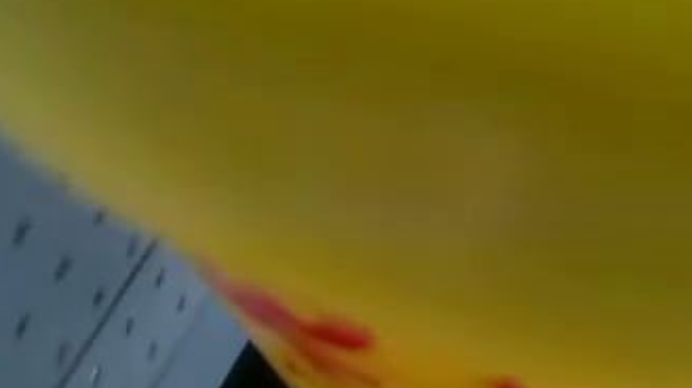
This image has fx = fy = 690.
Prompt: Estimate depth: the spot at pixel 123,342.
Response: ~30.6 cm

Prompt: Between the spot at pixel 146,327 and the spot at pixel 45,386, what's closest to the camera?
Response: the spot at pixel 45,386

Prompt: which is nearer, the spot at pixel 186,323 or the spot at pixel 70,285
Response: the spot at pixel 70,285

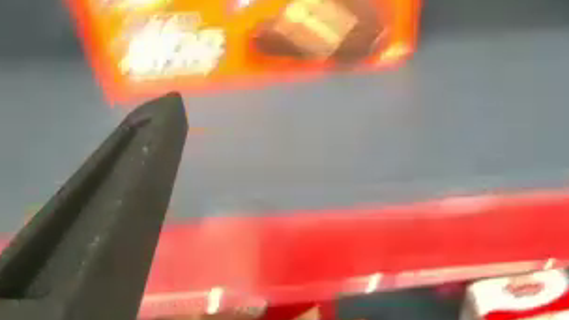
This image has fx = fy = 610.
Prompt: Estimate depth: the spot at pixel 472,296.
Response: ~58.5 cm

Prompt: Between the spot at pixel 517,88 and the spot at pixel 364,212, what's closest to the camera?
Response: the spot at pixel 364,212

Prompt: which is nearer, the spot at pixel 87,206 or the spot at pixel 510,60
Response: the spot at pixel 87,206

